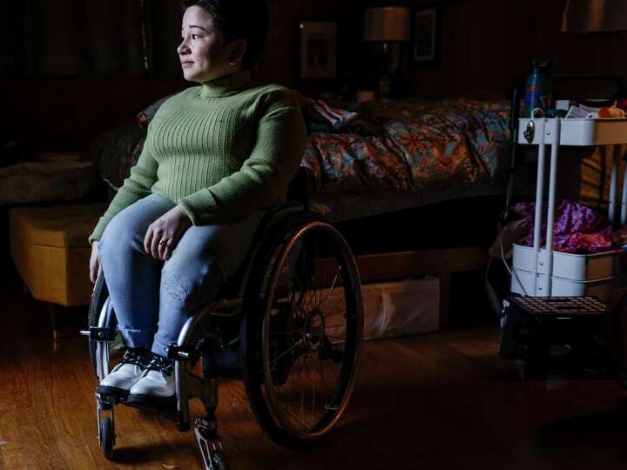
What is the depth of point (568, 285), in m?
2.461
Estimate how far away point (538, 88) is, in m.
2.576
